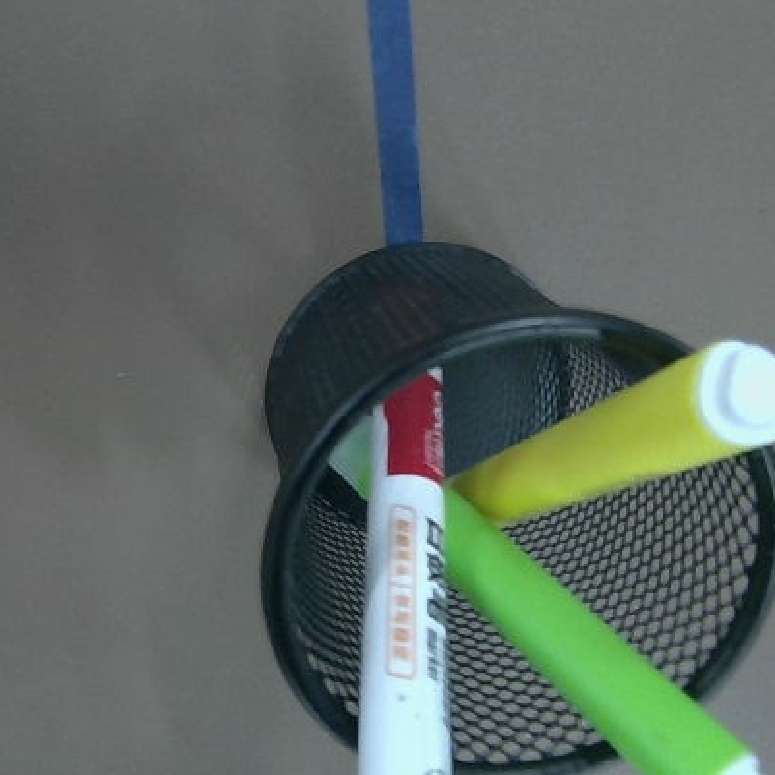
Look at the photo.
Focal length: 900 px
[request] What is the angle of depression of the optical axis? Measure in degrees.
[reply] 70
